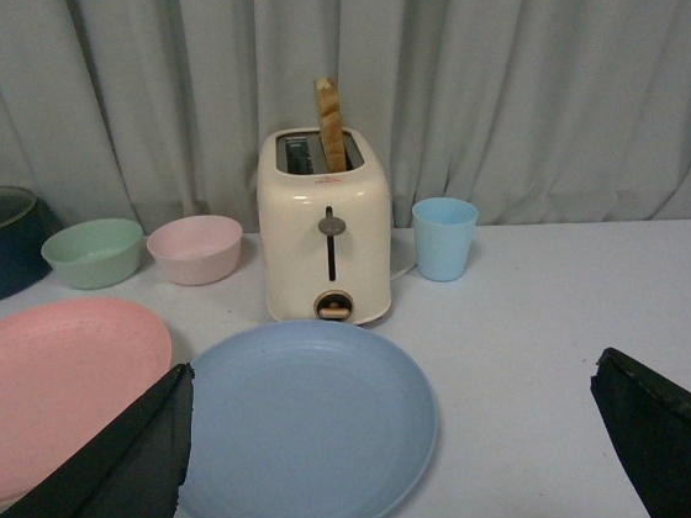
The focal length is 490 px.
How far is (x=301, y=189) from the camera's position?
1.473ft

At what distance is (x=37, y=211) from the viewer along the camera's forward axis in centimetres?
61.3

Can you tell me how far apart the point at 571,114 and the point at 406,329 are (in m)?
0.356

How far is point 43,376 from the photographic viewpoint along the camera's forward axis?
460 mm

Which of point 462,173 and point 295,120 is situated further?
point 462,173

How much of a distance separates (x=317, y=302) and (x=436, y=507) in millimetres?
209

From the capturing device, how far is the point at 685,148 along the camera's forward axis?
2.171 feet

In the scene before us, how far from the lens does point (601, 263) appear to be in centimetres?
63.6

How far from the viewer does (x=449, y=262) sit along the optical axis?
58.4cm

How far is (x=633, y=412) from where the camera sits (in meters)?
0.089

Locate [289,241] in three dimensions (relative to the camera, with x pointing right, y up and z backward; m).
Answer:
(-0.052, 0.017, -0.457)

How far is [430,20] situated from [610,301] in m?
0.384

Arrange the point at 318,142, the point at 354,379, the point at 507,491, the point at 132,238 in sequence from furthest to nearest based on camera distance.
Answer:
the point at 132,238
the point at 318,142
the point at 354,379
the point at 507,491

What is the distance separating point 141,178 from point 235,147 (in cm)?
13.7

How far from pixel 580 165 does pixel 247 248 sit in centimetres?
46.7

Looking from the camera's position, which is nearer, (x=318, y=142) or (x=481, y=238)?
(x=318, y=142)

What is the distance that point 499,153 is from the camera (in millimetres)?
650

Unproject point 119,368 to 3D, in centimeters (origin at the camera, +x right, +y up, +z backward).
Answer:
(-22.0, -10.6, -46.9)

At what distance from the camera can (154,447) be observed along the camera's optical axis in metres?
0.080

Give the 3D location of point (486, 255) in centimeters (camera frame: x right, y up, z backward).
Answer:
(18.6, 0.4, -65.4)

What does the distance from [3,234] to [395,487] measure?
517mm

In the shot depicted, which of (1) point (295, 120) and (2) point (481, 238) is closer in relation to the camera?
(1) point (295, 120)

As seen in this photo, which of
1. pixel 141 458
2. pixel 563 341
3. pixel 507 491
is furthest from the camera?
pixel 563 341
